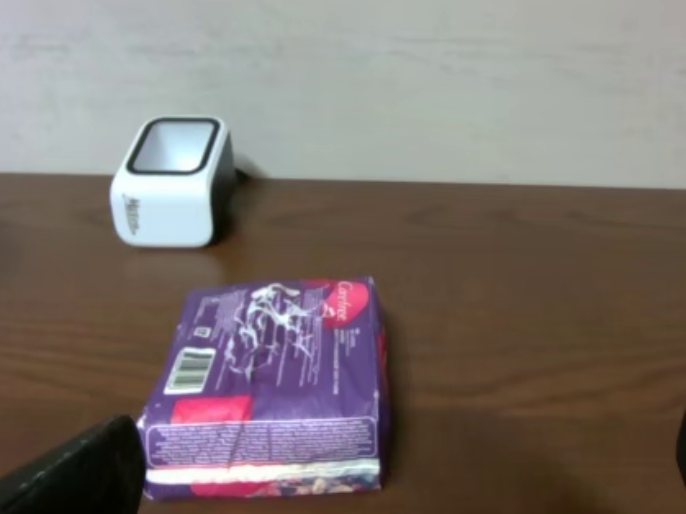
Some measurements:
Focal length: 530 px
1. how far is the hand from the purple pack at the finger tips
Report lengths in centimetres.
16 cm
